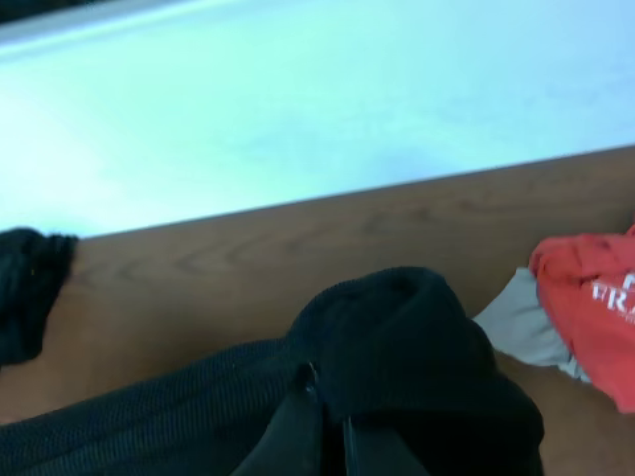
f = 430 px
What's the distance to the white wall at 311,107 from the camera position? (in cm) 64
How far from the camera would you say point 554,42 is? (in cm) 57
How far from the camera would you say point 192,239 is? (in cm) 80
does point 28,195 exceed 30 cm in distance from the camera Yes.
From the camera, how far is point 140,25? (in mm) 554
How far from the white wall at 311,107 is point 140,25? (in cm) 25
